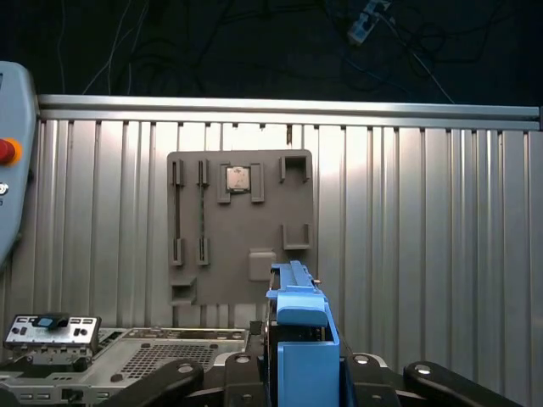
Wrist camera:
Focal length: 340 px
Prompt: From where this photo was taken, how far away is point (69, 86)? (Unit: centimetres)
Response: 132.5

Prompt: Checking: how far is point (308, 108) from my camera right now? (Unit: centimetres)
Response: 49.5

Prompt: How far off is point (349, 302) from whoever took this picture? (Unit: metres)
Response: 0.487

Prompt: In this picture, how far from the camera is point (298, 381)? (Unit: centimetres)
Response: 11.5

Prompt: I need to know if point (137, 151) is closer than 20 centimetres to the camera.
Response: no

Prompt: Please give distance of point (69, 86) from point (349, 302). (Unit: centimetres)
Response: 139.0

